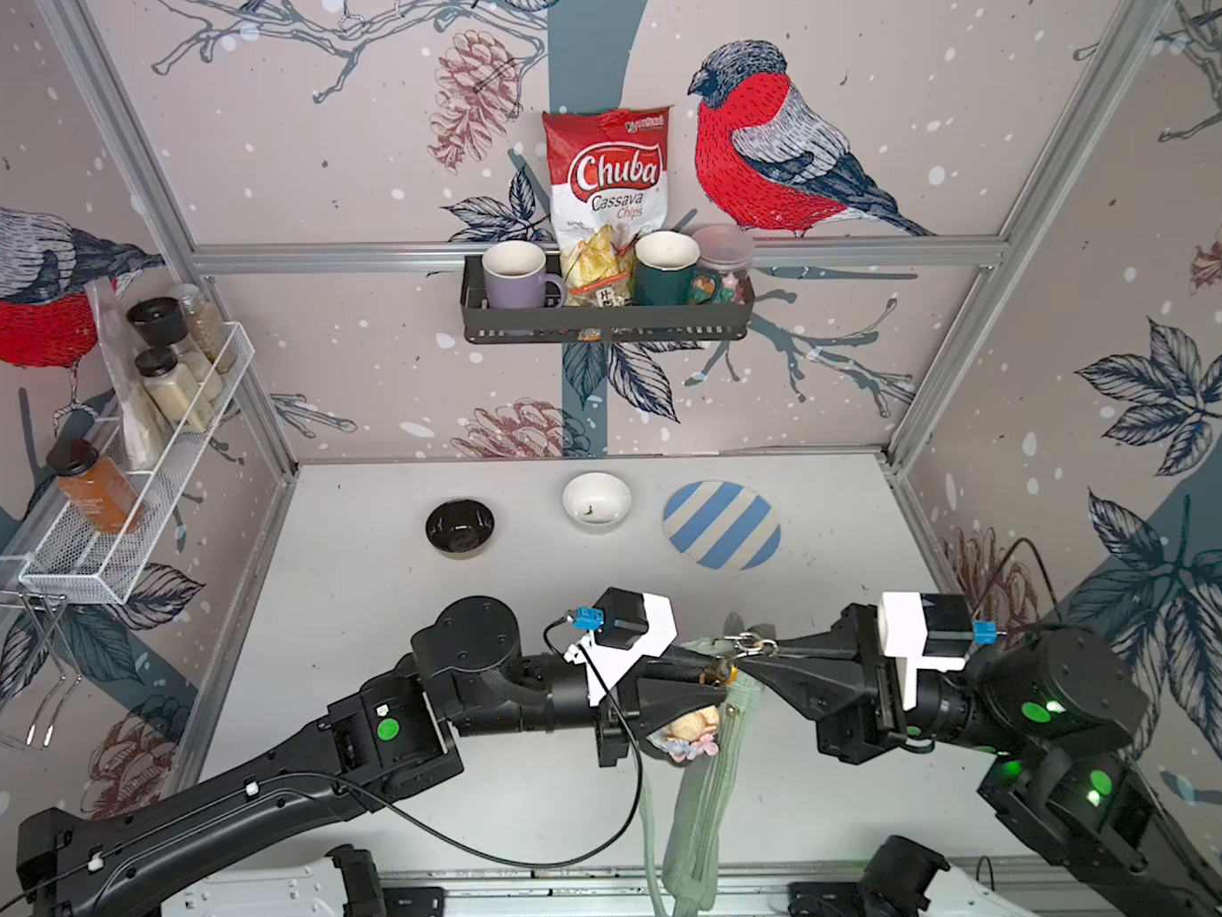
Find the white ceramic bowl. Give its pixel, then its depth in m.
(597, 502), 1.137 m
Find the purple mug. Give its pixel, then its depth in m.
(515, 277), 0.821 m
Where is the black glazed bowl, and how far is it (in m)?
(460, 529), 1.083 m
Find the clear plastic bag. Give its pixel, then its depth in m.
(145, 439), 0.717 m
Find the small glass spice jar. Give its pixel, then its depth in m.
(203, 322), 0.854 m
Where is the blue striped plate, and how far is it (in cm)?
(720, 524), 112.9 cm
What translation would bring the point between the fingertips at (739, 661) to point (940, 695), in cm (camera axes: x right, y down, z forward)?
13.5, 1.9, -1.9
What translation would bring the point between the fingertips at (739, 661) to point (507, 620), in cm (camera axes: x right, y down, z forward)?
-16.5, -3.6, -3.9
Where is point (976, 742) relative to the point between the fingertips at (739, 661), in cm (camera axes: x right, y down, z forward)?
16.5, 5.5, -1.1
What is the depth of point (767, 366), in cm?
116.9
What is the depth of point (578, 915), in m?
0.759
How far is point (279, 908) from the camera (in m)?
0.568
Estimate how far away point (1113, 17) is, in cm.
74.6
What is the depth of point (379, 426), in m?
1.225
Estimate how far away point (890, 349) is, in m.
1.113
